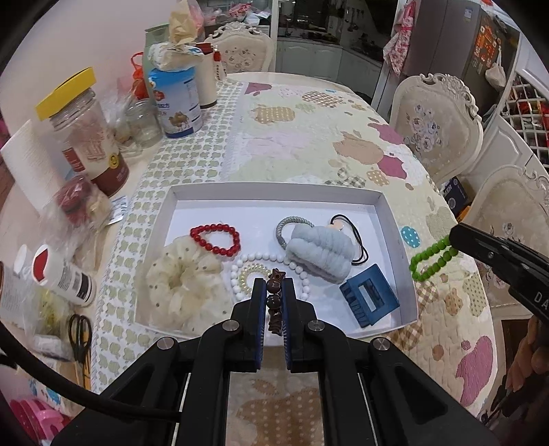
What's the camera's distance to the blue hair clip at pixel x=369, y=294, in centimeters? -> The blue hair clip at pixel x=369, y=294 appears at a camera distance of 23 cm.
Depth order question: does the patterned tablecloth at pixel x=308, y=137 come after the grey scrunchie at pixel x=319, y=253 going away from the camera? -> Yes
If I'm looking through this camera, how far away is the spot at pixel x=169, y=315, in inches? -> The camera is separated from the spot at pixel x=169, y=315 by 8 in.
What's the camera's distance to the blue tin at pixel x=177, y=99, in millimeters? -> Looking through the camera, the blue tin at pixel x=177, y=99 is about 342 mm away.
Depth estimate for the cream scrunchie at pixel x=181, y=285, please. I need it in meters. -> In camera coordinates, the cream scrunchie at pixel x=181, y=285 has a depth of 0.22 m.
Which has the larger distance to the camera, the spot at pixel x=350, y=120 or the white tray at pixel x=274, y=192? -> Depth comparison of the spot at pixel x=350, y=120 and the white tray at pixel x=274, y=192: the farther is the spot at pixel x=350, y=120.
